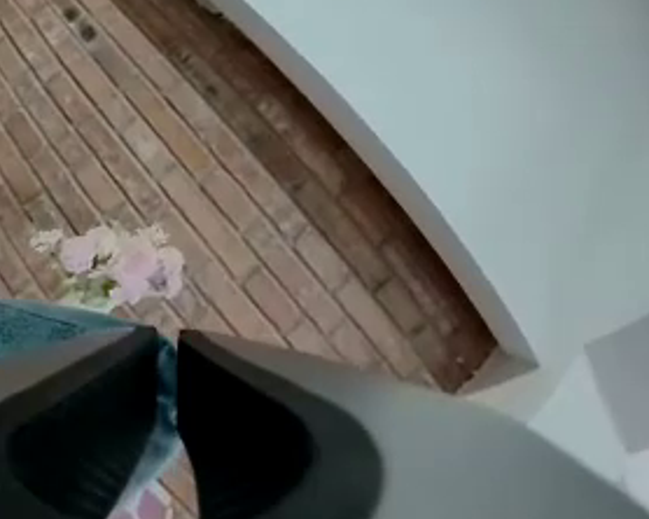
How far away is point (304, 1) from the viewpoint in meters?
0.50

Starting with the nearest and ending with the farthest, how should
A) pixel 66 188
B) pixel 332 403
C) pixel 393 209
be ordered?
1. pixel 332 403
2. pixel 66 188
3. pixel 393 209

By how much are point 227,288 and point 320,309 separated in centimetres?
17.6

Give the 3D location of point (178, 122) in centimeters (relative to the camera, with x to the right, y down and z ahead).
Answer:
(-25.8, -24.9, 57.9)

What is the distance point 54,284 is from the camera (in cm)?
52.4

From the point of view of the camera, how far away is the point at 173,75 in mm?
568

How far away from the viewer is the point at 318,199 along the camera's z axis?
67.3 cm

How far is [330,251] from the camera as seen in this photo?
0.69 m

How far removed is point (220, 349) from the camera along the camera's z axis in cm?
9.6

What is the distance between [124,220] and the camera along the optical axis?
560 millimetres

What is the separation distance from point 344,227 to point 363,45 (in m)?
0.33

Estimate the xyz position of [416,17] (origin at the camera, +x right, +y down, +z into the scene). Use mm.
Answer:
(196, -407, 569)

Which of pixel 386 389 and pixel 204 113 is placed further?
pixel 204 113

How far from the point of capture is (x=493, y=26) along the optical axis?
62.5 centimetres

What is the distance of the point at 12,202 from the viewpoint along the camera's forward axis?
1.580 ft

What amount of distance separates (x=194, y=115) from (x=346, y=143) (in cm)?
30.0

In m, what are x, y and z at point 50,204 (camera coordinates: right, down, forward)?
(-0.491, -0.078, 0.509)

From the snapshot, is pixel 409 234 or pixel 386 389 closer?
pixel 386 389

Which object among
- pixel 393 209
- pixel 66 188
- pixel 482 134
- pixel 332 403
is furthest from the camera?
pixel 393 209

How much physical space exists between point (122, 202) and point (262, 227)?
26.3 centimetres

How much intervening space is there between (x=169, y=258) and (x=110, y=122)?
0.32 meters

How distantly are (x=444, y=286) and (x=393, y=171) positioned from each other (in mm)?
285
